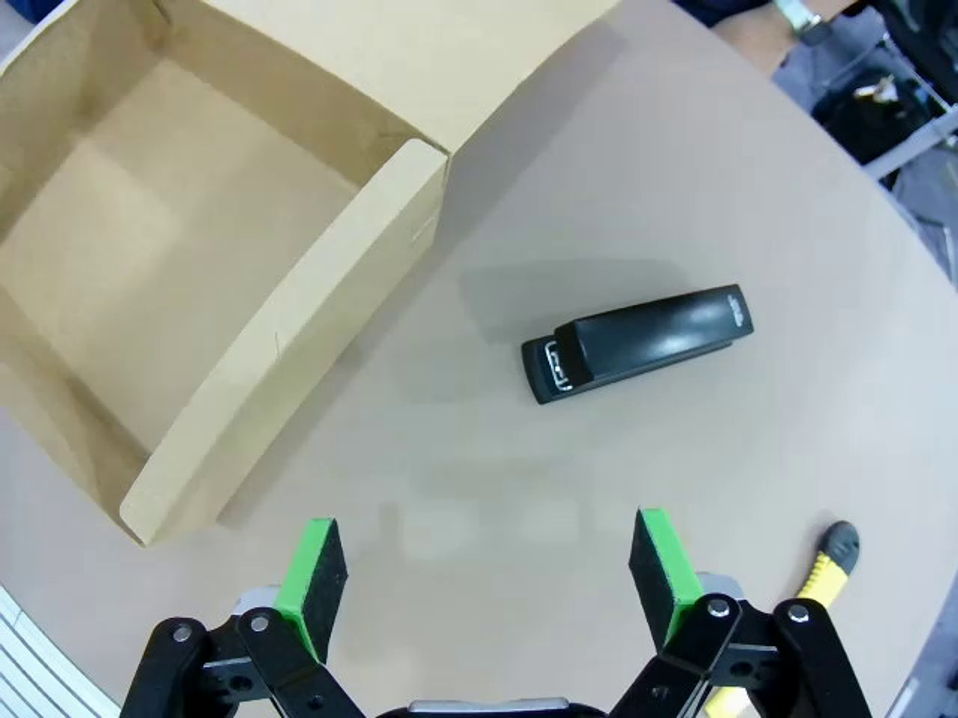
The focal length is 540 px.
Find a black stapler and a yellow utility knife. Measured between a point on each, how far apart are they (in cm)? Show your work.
Black stapler: pixel (638, 344), depth ~ 22.8 cm
Yellow utility knife: pixel (818, 578), depth ~ 26.7 cm
Offset across the image ~ 19.3 cm
Depth offset = 26.7 - 22.8 = 3.9 cm
Straight-line distance = sqrt(offset across the image**2 + depth offset**2) = sqrt(19.3**2 + 3.9**2) = 19.7 cm
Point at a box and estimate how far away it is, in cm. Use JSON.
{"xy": [225, 301], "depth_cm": 25.3}
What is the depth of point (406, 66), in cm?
19.7
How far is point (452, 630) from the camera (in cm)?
24.5
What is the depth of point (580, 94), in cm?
30.2
